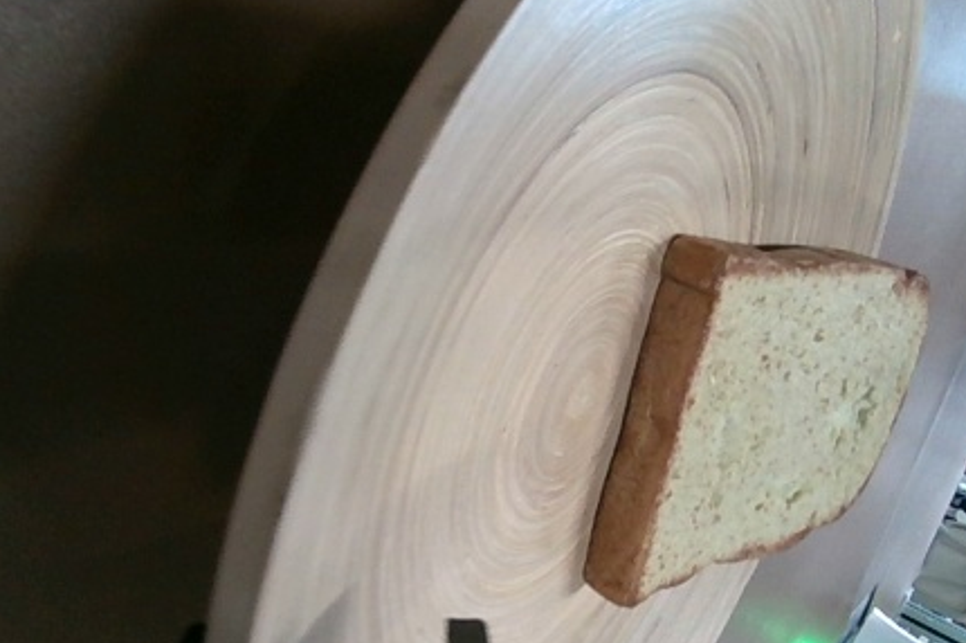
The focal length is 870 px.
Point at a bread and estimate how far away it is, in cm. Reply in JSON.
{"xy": [780, 351], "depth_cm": 25.2}
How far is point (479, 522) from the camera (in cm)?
20.4
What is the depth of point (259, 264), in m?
0.156
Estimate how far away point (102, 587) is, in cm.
15.6
